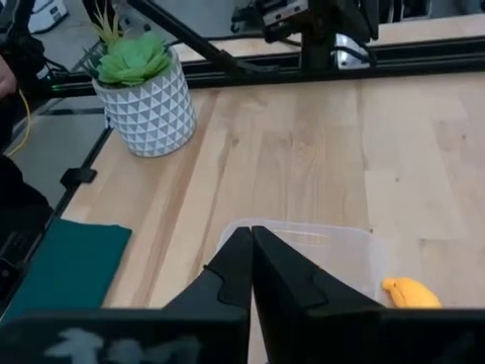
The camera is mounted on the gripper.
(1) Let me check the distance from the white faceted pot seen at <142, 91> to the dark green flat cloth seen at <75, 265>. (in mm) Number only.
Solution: 242
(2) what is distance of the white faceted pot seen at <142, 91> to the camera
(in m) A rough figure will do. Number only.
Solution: 0.44
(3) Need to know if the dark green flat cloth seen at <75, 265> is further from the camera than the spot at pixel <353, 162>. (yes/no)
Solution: No.
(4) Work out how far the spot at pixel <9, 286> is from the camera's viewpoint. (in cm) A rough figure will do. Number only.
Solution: 38
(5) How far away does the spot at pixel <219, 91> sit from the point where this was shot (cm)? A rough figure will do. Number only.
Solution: 62
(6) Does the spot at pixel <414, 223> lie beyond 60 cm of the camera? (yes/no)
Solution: No.
